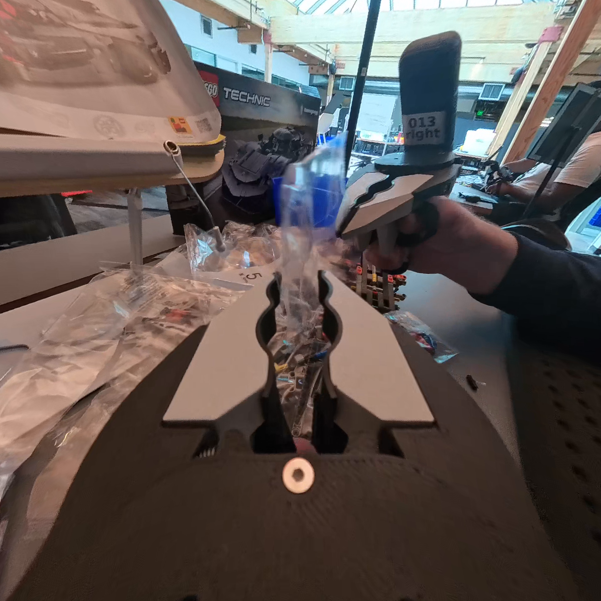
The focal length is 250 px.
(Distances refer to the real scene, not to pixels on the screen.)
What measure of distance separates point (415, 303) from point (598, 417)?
0.210 metres

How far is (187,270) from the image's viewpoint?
0.333 m

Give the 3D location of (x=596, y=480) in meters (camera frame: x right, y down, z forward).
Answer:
(0.210, 0.128, 0.179)

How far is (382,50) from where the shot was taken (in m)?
4.972

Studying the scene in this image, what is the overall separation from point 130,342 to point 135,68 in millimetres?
242

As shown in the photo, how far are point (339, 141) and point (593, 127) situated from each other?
187.3 centimetres

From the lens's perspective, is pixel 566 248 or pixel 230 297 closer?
pixel 230 297

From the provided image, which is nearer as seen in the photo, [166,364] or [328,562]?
[328,562]

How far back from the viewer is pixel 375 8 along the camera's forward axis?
1115mm

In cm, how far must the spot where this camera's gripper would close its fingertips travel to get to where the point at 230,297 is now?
14.1

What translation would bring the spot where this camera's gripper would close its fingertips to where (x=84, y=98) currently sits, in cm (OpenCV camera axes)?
(-15.6, -13.1, 3.1)

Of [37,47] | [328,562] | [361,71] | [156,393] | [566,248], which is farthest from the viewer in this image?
[361,71]

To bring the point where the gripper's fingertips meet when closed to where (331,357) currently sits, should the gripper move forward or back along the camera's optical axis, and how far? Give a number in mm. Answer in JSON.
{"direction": "back", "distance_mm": 71}

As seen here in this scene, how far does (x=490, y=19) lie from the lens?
14.048 feet

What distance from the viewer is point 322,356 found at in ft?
0.799

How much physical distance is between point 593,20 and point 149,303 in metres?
4.149

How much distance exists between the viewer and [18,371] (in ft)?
0.657

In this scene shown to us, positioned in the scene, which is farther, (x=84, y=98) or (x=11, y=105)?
(x=84, y=98)

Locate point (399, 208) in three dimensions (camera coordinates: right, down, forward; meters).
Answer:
(0.075, -0.070, 0.191)

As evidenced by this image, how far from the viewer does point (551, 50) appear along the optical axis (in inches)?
159.08

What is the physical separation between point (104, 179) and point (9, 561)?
0.773 ft

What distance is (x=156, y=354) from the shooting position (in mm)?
238

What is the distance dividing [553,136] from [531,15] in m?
5.367

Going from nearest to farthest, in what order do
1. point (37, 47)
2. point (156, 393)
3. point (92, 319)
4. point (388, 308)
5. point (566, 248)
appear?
point (156, 393)
point (37, 47)
point (92, 319)
point (388, 308)
point (566, 248)

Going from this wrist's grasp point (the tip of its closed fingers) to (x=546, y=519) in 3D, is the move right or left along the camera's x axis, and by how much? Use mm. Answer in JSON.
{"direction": "right", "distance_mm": 161}

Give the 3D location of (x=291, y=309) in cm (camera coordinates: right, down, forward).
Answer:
(-0.5, 0.5, 13.9)

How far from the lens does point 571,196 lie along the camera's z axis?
4.389 ft
